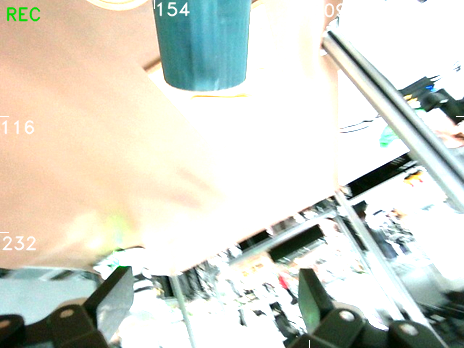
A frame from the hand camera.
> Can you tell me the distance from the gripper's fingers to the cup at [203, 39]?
16.5 cm
